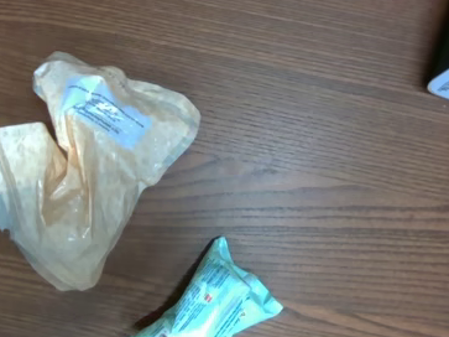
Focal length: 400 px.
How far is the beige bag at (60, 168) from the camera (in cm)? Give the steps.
Physical size: about 16.1 cm
Edges: (12, 239), (124, 74)
Size in pixels = sqrt((124 - 12)^2 + (239 - 74)^2) = 199 px
Distance = focal length * physical size / size in pixels = 400 * 16.1 / 199 = 32.4 cm
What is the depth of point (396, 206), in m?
0.384
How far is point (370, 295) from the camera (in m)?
0.389
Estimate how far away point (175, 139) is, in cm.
33.5
